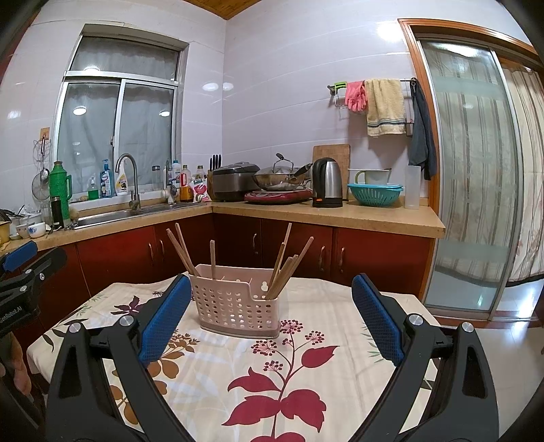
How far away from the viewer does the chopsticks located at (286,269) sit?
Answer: 0.32 m
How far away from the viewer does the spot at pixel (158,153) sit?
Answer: 1.55 m
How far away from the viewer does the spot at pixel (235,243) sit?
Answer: 1.12 m
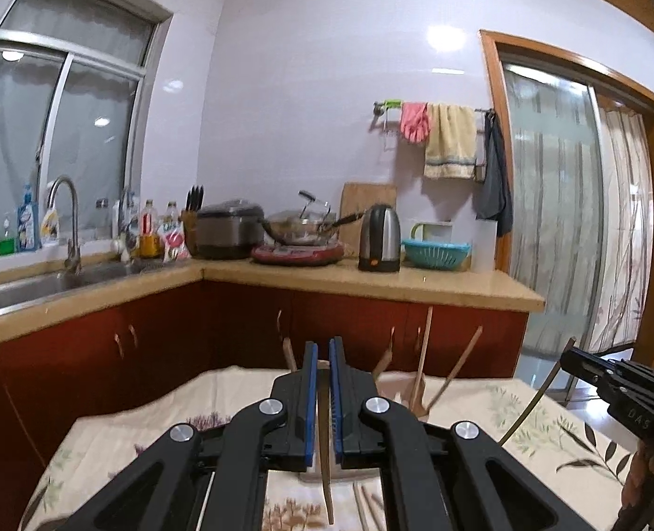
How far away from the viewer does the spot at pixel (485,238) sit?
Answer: 1.01 m
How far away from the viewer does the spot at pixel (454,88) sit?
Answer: 1.13 m
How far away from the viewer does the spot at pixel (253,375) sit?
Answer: 0.66 m
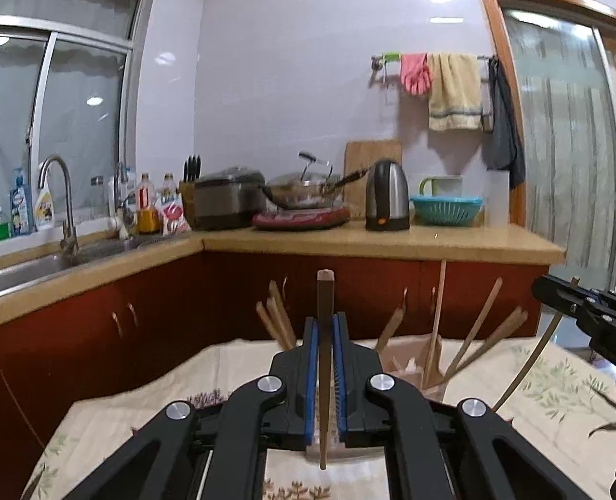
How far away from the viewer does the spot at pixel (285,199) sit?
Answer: 1.07 m
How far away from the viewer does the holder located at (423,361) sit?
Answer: 0.35 m
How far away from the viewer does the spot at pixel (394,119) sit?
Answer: 1.20 m
